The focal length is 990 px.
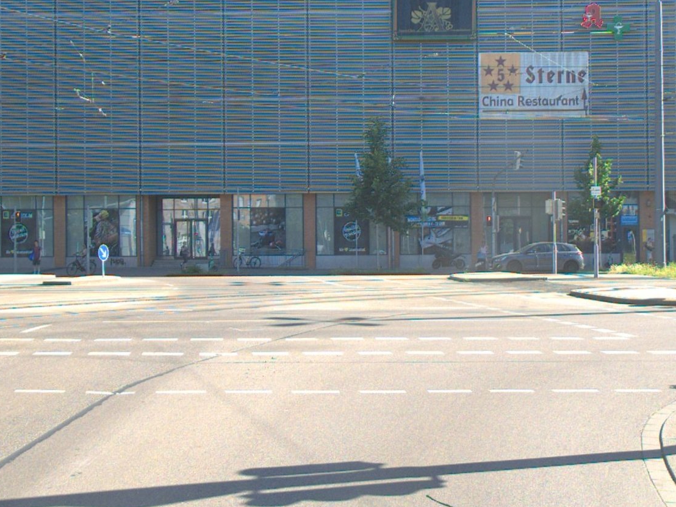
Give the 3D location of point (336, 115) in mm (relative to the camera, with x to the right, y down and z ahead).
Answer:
(-83, -8375, 62491)

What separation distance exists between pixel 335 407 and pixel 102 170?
2216 inches

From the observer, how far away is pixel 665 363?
40.4ft

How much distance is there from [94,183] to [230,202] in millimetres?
8725

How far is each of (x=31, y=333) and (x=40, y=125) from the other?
2003 inches

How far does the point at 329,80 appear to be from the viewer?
6254 centimetres

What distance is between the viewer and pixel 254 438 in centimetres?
764

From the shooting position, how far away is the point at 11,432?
774 centimetres

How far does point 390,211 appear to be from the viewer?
60.6 meters

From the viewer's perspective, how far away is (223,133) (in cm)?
6280

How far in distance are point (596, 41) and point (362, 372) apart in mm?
54883

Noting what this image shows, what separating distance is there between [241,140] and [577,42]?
22.1 meters

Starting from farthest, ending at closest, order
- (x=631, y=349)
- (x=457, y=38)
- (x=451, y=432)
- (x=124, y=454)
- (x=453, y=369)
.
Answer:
1. (x=457, y=38)
2. (x=631, y=349)
3. (x=453, y=369)
4. (x=451, y=432)
5. (x=124, y=454)

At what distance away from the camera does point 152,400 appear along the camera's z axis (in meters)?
9.37

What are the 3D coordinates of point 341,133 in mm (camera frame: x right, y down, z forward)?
(235, -7250, 62624)

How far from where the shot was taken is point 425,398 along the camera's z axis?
31.5ft

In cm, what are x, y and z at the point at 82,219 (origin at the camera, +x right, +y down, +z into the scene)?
(-1651, -210, 6409)

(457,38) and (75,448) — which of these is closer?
(75,448)

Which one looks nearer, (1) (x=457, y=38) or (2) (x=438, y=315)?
(2) (x=438, y=315)

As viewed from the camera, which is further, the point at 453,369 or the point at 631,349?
the point at 631,349

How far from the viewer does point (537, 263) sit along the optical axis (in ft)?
147

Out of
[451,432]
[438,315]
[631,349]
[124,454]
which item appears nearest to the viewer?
[124,454]

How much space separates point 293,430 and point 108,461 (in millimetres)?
1726
